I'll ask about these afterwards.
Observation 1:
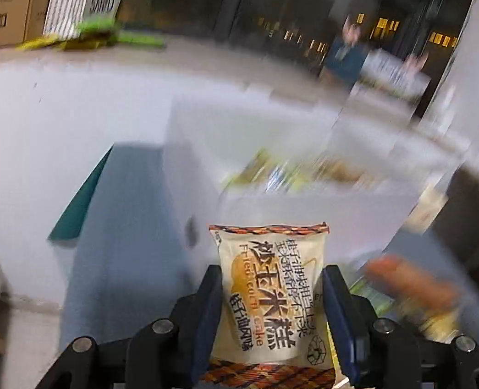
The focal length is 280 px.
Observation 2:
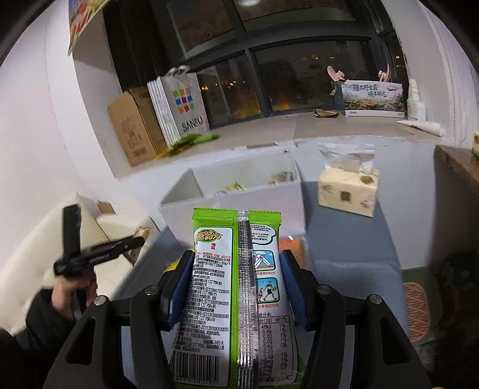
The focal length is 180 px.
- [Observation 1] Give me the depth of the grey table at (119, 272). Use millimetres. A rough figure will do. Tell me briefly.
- Roughly 248 mm from the viewpoint.
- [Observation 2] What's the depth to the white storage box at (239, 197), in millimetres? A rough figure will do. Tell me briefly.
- Estimated at 317 mm.
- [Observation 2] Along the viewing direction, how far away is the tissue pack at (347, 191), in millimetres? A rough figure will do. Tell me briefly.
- Somewhere near 326 mm.
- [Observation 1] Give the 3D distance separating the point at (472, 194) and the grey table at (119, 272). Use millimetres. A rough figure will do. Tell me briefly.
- roughly 1038 mm
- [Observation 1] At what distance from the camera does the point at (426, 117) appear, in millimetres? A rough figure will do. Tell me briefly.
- Close to 782 mm.
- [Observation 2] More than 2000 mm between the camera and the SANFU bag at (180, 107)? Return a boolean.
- False
